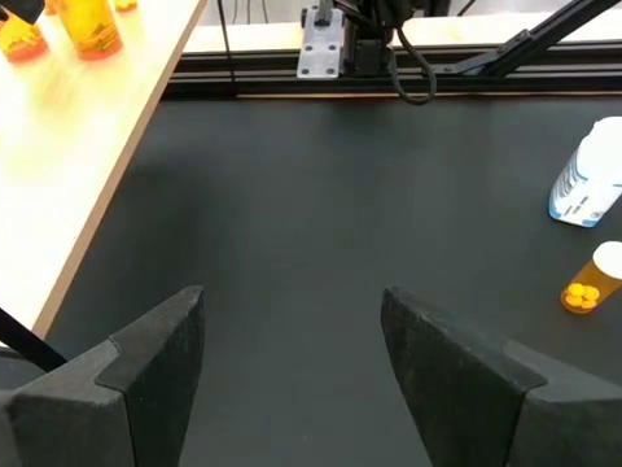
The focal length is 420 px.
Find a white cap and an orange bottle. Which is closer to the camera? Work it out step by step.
White cap: pixel (617, 258), depth ≈ 27.6 cm
Orange bottle: pixel (14, 34), depth ≈ 34.1 cm
Compare the depths: 27.6 < 34.1
Closer to the camera: white cap
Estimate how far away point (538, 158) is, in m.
0.415
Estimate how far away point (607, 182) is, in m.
0.319
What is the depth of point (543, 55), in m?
0.488
